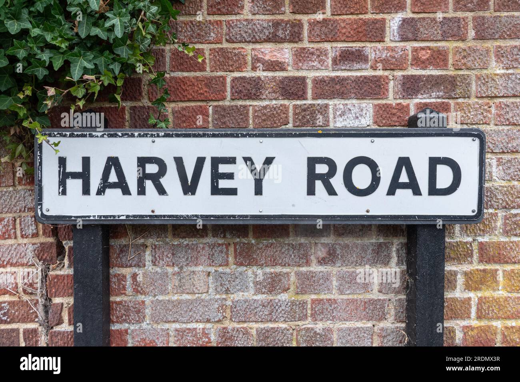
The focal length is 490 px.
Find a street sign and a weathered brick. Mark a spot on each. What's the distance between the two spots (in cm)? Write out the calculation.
Street sign: at (263, 175), depth ≈ 124.1 cm
Weathered brick: at (428, 28), depth ≈ 131.1 cm
Offset across the image ≈ 59.8 cm
Depth offset = 131.1 − 124.1 = 7.0 cm
Distance = √(offset across the image² + depth offset²) = √(59.8² + 7.0²) = 60.2 cm
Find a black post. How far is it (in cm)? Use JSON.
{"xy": [426, 266], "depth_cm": 128.4}
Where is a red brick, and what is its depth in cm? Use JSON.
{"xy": [347, 29], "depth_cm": 131.3}
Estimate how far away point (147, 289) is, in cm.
136.2
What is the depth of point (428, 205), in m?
1.236
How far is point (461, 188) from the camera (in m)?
1.233
